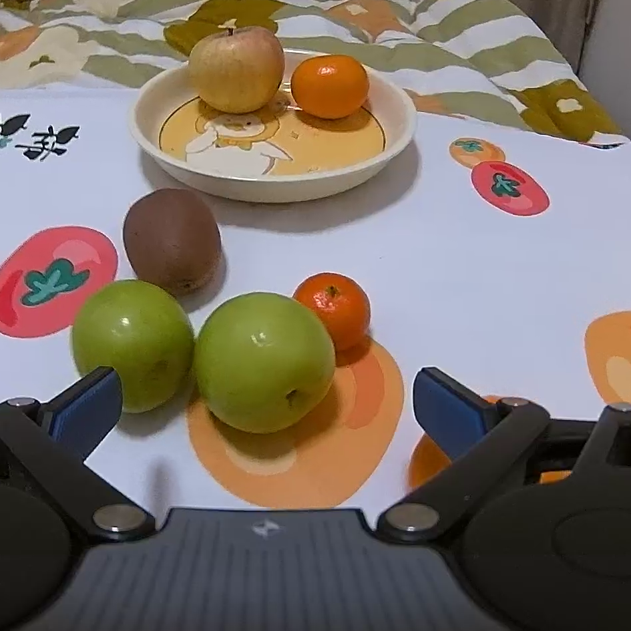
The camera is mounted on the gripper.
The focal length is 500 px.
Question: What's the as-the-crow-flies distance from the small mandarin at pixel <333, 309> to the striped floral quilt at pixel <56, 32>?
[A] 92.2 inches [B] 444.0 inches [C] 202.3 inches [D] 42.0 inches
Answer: D

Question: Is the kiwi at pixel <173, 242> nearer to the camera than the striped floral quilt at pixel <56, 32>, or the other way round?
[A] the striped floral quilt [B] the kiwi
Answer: B

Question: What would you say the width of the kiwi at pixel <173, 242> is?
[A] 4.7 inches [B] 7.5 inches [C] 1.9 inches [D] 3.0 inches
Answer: C

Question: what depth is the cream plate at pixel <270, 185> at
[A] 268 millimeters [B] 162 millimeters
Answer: A

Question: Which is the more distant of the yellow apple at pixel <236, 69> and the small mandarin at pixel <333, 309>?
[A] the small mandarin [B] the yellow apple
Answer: B

